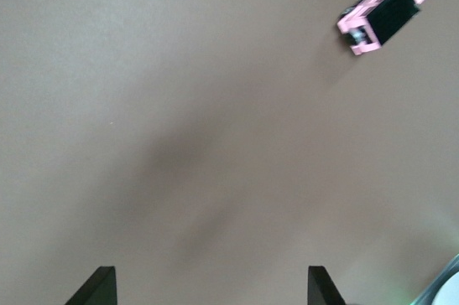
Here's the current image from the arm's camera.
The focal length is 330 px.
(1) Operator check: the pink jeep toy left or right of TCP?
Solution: Right.
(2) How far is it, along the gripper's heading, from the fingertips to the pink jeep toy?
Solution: 20.7 cm.
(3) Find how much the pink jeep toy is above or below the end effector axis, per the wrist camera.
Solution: Up 18.2 cm.
